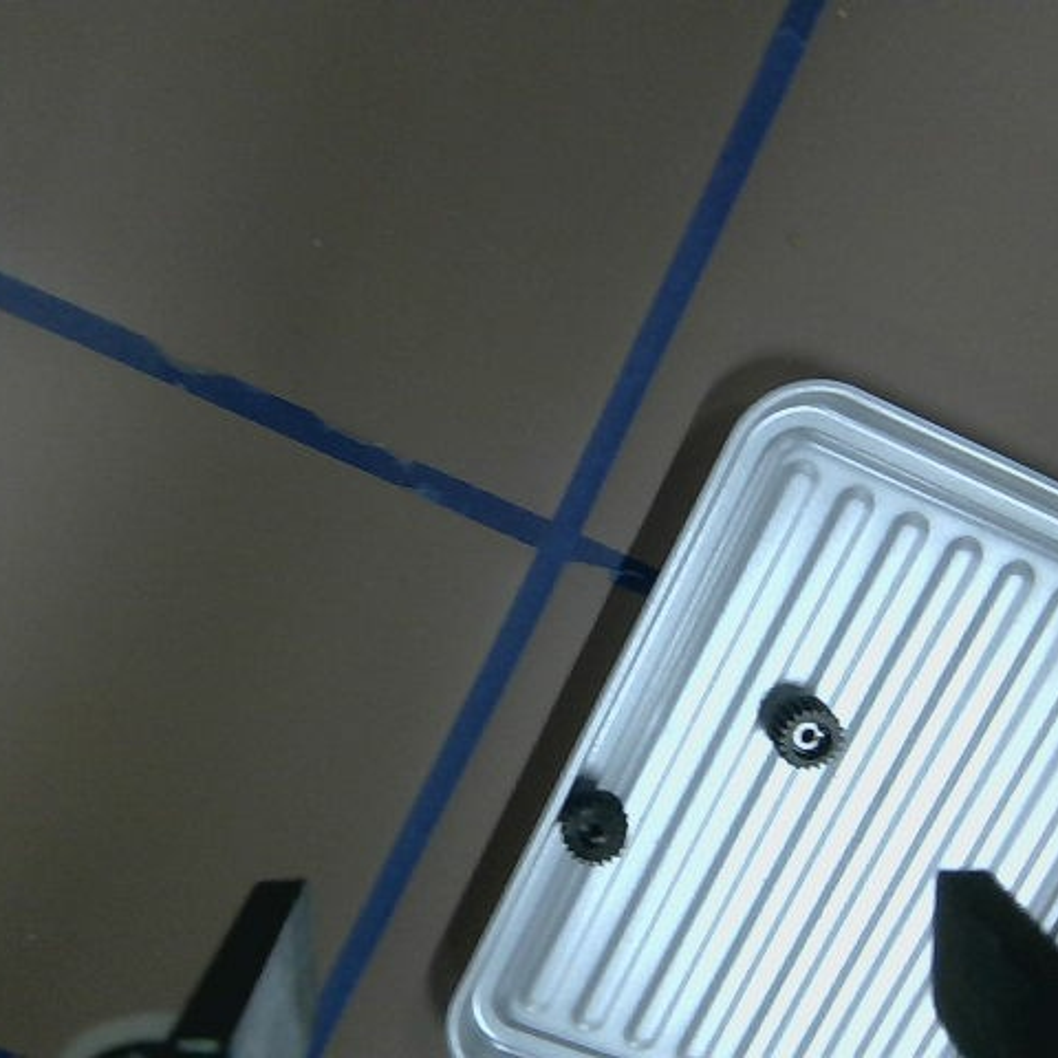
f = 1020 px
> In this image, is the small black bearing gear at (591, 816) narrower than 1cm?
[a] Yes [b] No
b
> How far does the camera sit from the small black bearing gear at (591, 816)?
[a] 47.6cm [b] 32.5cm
b
